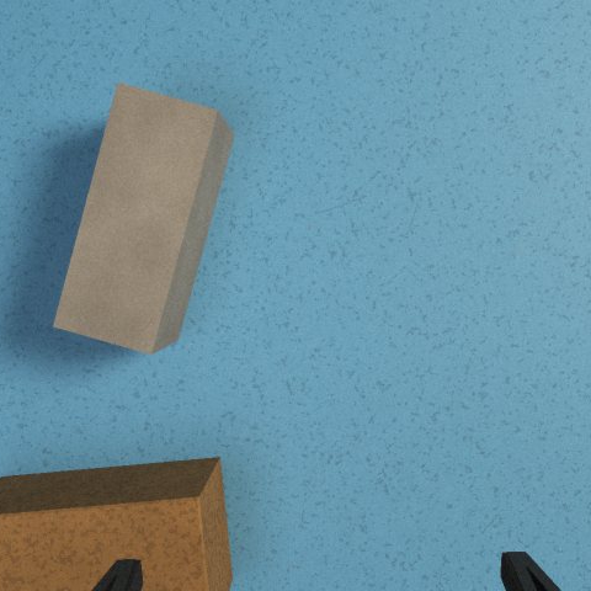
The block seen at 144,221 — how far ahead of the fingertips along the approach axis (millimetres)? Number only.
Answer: 114
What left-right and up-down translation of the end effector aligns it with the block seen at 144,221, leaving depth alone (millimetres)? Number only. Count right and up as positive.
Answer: [-59, 52]
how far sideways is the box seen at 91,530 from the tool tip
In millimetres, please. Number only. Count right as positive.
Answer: -77
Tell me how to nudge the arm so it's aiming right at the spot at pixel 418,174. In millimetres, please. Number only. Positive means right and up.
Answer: [41, 62]
